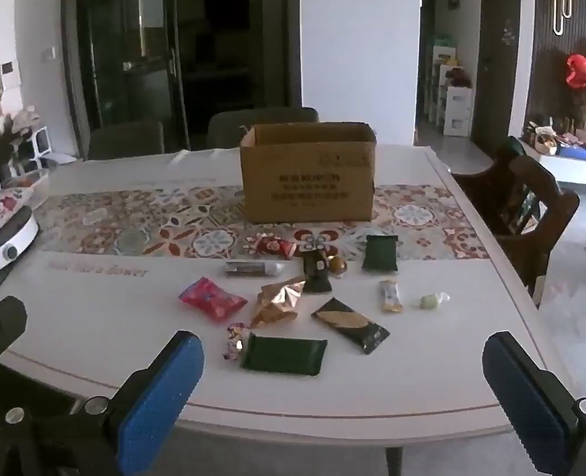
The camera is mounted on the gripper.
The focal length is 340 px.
(1) So how far away from us is the cardboard box at (308, 172) in this picture, in millimeters?
Solution: It's about 565 mm away.
(2) Between the dark green packet at (284, 355) and the patterned runner at (129, 216), which is at greater depth?
Solution: The patterned runner is deeper.
(3) the depth at the small twisted candy at (235, 344), in millimeters?
Solution: It's 376 mm away.
(4) Tell me the distance between the camera and the table at (449, 410). (in millimeters)
Solution: About 286 mm from the camera.
(5) Can you see whether the pink packet at (213, 298) or the spot at pixel (491, 16) is farther from the camera?
Solution: The spot at pixel (491, 16) is the more distant one.
